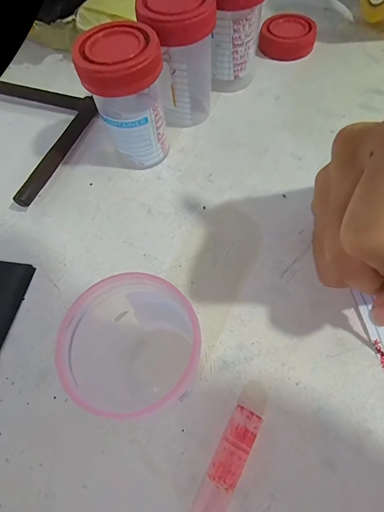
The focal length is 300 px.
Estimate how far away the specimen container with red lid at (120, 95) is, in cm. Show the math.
Opposite edges: (101, 24), (161, 162)
Actual size ≈ 8.6 cm
Apparent size = √((161 - 101)² + (162 - 24)²) = 150 px
Distance from the camera = focal length × actual size / apparent size = 300 × 8.6 / 150 = 17.2 cm
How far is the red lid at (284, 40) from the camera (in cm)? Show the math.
Opposite edges: (258, 36), (316, 36)
Actual size ≈ 4.6 cm
Apparent size = 316 - 258 = 58 px
Distance from the camera = focal length × actual size / apparent size = 300 × 4.6 / 58 = 23.8 cm
